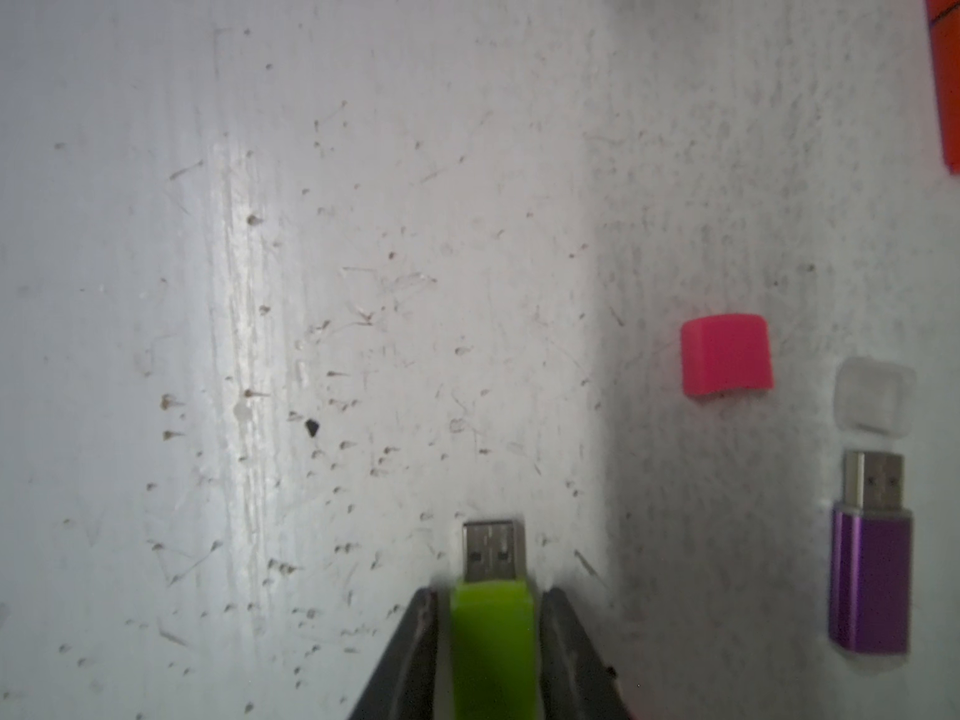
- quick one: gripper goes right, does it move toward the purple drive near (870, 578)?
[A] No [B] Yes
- B
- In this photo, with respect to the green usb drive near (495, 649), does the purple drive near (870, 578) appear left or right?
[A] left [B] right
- B
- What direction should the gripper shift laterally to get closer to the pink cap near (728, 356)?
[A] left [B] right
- B
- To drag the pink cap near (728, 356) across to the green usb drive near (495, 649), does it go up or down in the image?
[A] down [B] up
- A
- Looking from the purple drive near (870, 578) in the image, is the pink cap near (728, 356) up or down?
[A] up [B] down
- A
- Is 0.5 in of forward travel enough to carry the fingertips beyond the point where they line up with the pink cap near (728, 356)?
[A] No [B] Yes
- A
